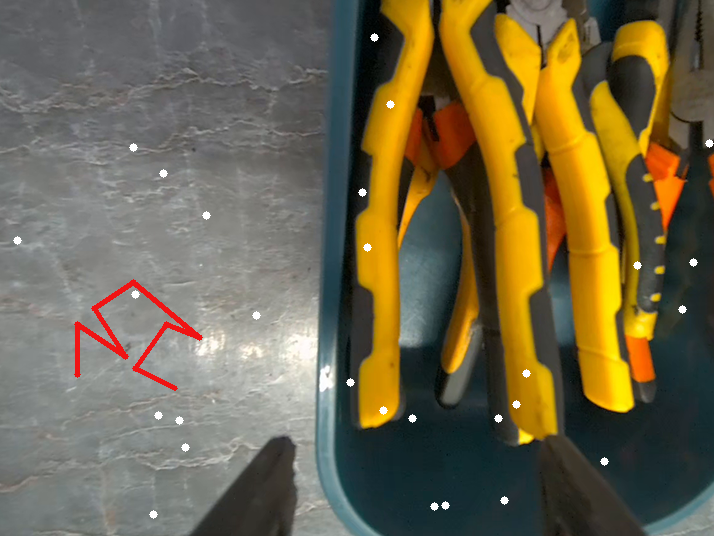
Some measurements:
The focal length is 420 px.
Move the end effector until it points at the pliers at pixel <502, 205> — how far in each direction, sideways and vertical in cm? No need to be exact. Right: 3 cm, then up: 4 cm.
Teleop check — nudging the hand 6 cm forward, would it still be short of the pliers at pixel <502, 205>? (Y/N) N.
